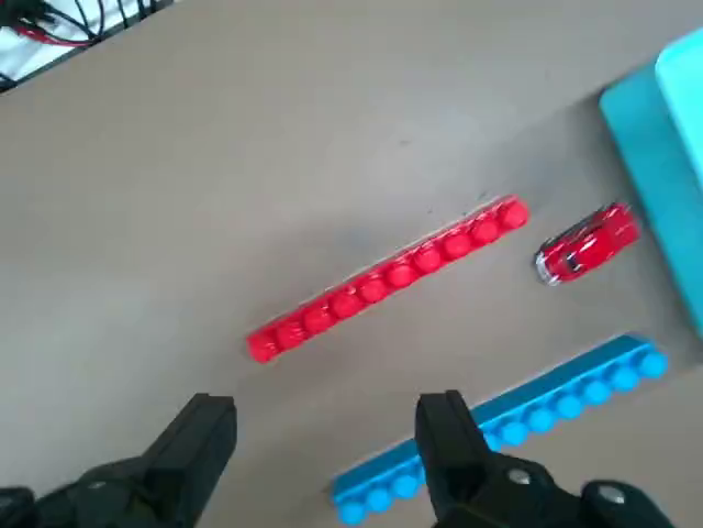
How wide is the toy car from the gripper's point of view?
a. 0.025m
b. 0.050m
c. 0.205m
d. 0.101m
b
